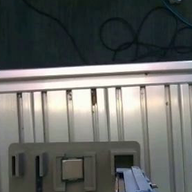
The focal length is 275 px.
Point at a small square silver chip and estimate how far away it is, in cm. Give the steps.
Position in the image: (72, 169)
Edges: (61, 169), (83, 169)
Size in pixels = 83 - 61 = 22 px
Physical size ≈ 3.3 cm
Distance = focal length · physical size / size in pixels = 275 · 3.3 / 22 = 41.2 cm
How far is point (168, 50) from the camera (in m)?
1.296
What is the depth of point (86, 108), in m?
0.443
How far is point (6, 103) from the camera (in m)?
0.438
